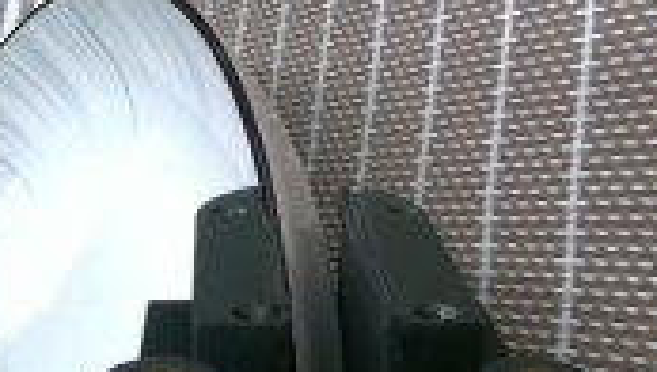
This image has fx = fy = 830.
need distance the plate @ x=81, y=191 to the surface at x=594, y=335 12.5 cm.
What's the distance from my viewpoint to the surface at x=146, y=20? 14.9 cm.
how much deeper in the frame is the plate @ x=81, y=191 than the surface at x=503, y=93 6.5 cm.
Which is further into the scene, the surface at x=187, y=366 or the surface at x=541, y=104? The surface at x=541, y=104.
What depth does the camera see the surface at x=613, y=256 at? 10.9 cm.
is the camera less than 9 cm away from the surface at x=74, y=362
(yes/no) No.
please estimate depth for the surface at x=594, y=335 10.8 cm.
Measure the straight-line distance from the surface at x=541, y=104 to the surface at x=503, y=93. 0.7 cm.
